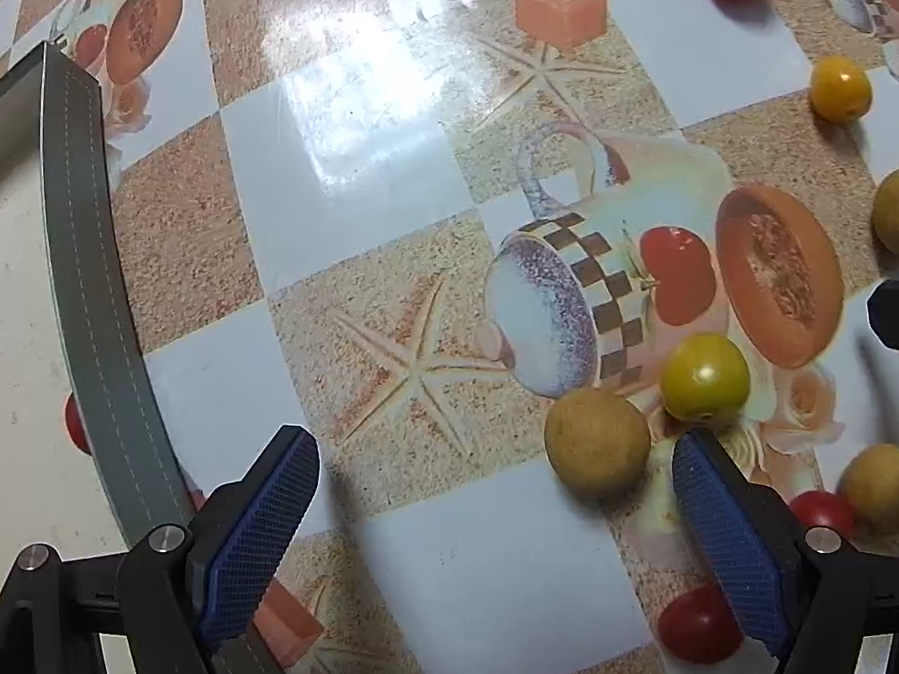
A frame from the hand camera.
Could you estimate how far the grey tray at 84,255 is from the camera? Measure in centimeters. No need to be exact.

12

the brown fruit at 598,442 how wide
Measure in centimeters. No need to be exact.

2

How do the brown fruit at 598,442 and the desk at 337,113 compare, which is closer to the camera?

brown fruit

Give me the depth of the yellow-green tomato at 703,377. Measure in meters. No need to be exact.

0.11

